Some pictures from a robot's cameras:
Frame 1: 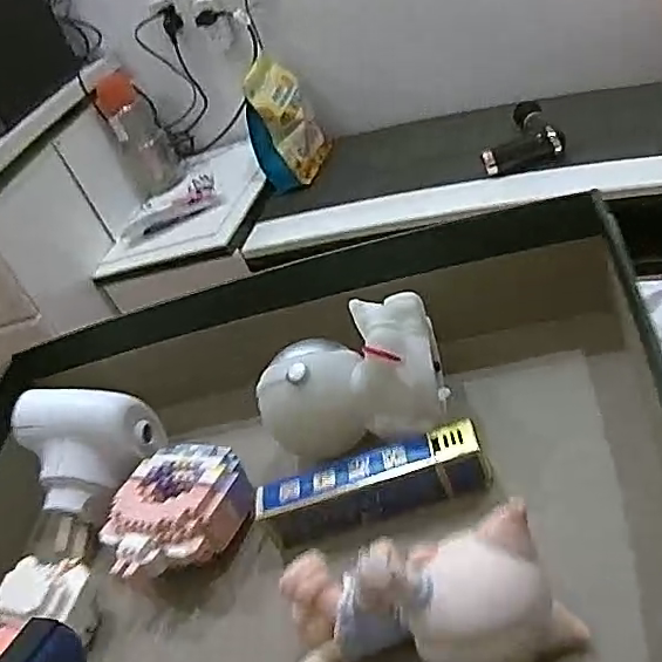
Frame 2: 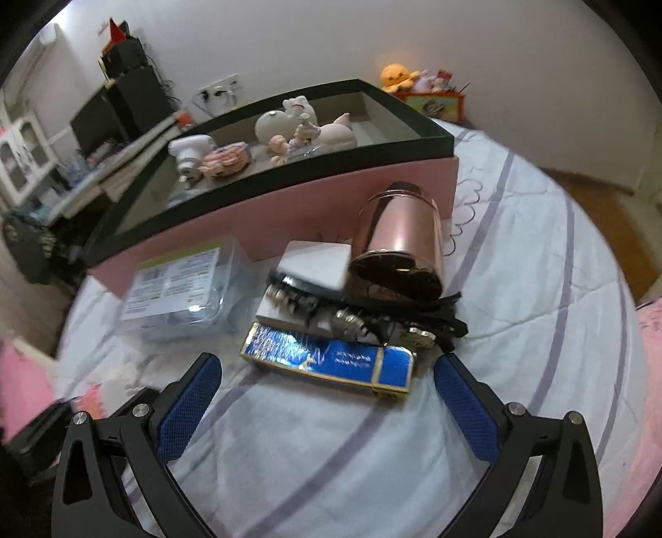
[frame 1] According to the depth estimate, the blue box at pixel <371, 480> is 23.7 centimetres from the camera.
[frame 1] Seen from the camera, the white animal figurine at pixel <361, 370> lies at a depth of 24.5 centimetres.
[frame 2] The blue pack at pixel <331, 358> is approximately 1.8 centimetres in width.
